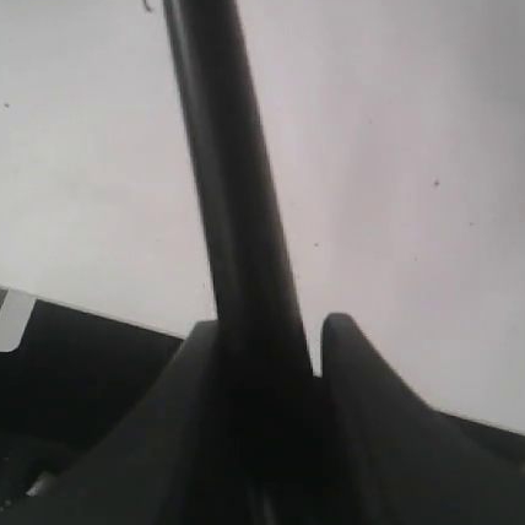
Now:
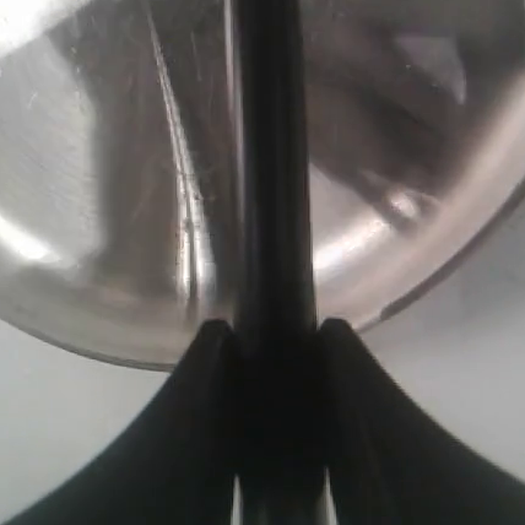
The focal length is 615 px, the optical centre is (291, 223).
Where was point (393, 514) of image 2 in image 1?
on the gripper
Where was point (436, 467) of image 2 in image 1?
on the gripper
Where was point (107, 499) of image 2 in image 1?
on the gripper
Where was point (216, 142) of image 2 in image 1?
out of view
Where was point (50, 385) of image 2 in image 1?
out of view
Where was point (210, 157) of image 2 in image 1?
out of view
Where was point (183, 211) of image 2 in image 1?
out of view
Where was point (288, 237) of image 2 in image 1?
moved
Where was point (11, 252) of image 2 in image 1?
out of view
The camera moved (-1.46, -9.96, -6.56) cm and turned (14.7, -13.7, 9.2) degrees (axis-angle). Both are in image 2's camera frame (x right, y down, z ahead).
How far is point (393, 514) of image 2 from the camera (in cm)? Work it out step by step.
Same point in image 1: it moves with the camera, so can't triangulate
Estimated depth ≈ 6.2 cm
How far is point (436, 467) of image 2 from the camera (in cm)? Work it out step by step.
Same point in image 1: it moves with the camera, so can't triangulate
Estimated depth ≈ 7.1 cm
